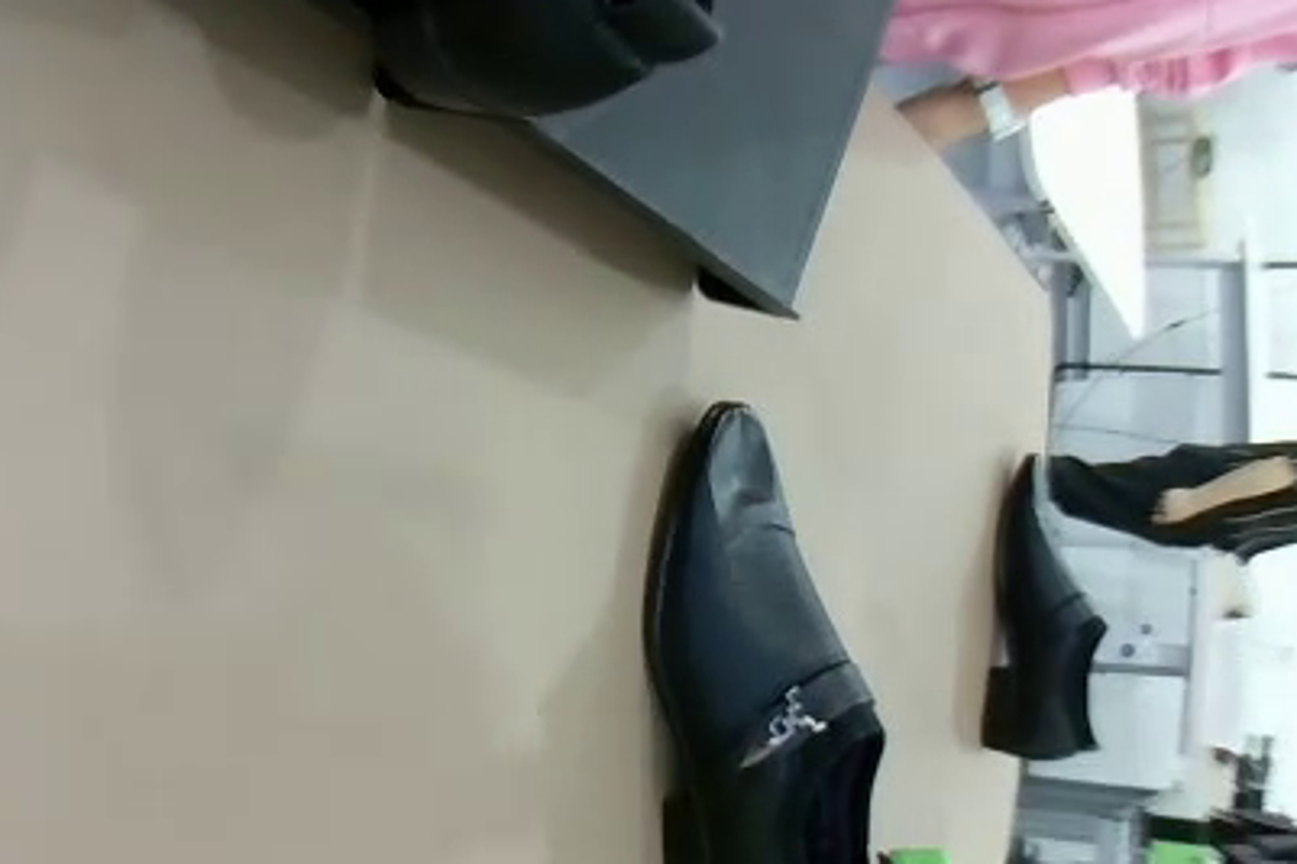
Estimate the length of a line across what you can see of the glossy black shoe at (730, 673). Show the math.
Real span ≈ 9.7 cm
Edges: (651, 681), (848, 663)
Span in the image = √((848 − 651)² + (681 − 663)²) = 198 px
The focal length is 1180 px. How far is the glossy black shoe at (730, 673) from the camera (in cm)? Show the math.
Depth = focal length × real span ÷ span in the image = 1180 × 9.7 ÷ 198 = 57.8 cm
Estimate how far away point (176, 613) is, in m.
0.368
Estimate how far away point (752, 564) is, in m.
0.568
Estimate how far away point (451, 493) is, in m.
0.465
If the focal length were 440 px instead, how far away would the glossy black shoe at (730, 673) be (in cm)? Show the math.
Depth = focal length × real span ÷ span in the image = 440 × 9.7 ÷ 198 = 21.6 cm
